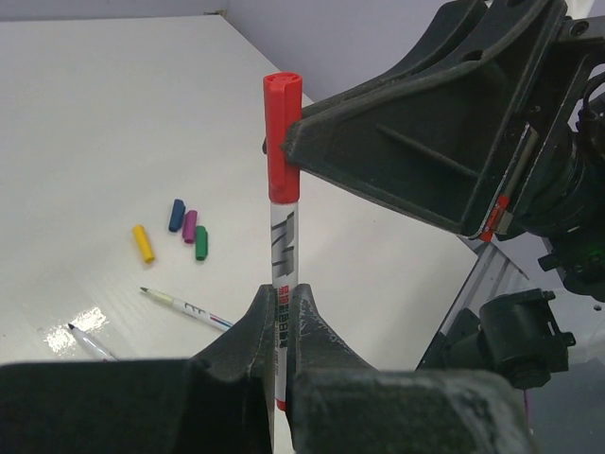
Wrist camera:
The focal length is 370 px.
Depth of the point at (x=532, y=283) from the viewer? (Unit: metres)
0.660 m
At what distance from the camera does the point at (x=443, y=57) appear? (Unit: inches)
6.0 in
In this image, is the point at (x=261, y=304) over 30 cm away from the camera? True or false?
false
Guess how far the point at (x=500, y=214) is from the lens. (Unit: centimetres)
14.6 cm
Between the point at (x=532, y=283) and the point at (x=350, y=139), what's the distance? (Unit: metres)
0.677 m
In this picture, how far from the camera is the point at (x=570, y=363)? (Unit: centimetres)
35.0 cm
